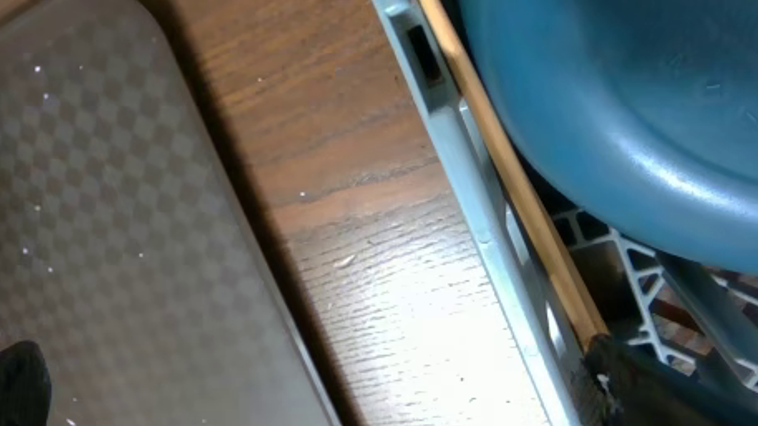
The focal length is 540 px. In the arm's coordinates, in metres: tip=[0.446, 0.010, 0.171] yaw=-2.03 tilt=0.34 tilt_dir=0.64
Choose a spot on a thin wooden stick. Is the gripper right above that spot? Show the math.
Thin wooden stick: at (586, 322)
Spot straight below the gripper: (418, 165)
Offset right in the image: about 0.071 m
Offset up in the image: about -0.042 m
Image right, in the arm's axes = (cos(yaw), sin(yaw)) = (cos(-2.03), sin(-2.03)) = (-0.443, -0.896)
Image up, in the arm's axes = (-sin(yaw), cos(yaw)) = (0.896, -0.443)
Move = offset right * image right + offset up * image up = 0.071 * (-0.443, -0.896) + (-0.042) * (0.896, -0.443) = (-0.069, -0.045) m
Goal = tip + move = (0.446, 0.010) + (-0.069, -0.045) = (0.377, -0.035) m
Distance to move = sqrt((-0.069)^2 + (-0.045)^2) = 0.082 m
Lined up (within 0.02 m)? 0.082 >= 0.02, so no
